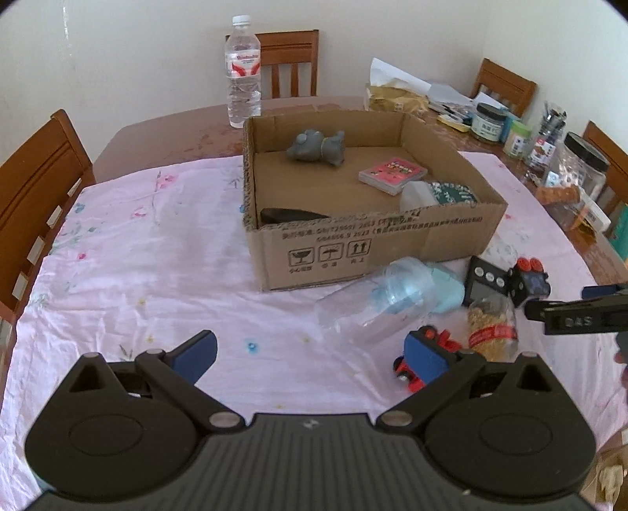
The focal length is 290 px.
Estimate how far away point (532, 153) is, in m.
0.45
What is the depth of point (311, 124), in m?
0.39
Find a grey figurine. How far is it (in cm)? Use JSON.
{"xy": [310, 146], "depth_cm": 35.7}
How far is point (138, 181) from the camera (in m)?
0.38
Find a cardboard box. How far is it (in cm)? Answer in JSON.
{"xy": [367, 233], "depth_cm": 22.6}
